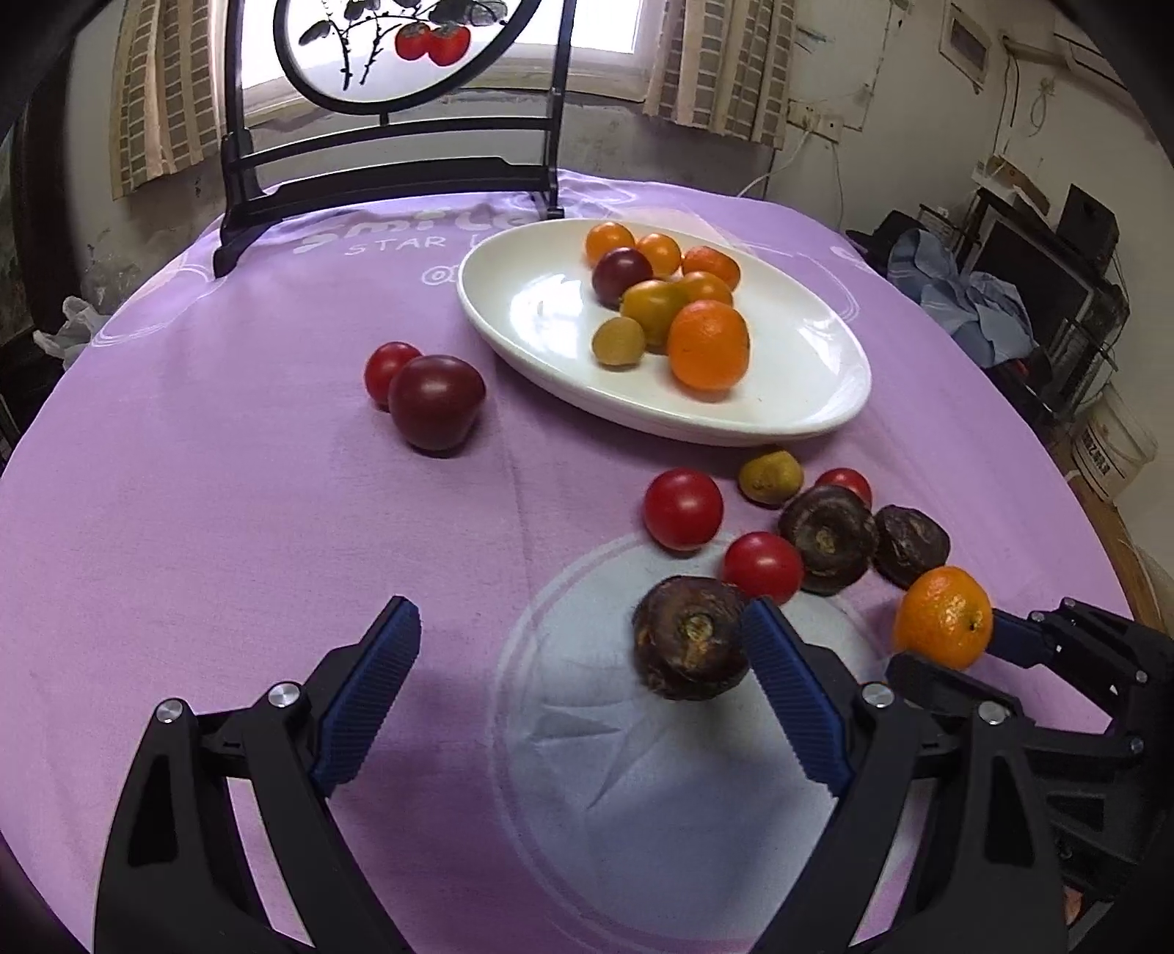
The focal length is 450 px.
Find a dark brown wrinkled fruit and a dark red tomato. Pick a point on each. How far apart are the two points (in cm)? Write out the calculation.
Dark brown wrinkled fruit: at (825, 521), depth: about 15.6 cm
Dark red tomato: at (682, 501), depth: about 15.6 cm
Gap in the image plane: about 5.9 cm
Depth gap = 15.6 - 15.6 = 0.0 cm
Distance = sqrt(gap in the image plane^2 + depth gap^2) = sqrt(5.9^2 + 0.0^2) = 5.9 cm
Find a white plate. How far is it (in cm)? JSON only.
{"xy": [523, 286], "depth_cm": 27.2}
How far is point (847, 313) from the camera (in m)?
0.34
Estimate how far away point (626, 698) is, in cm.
13.1
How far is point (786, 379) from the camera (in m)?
0.25
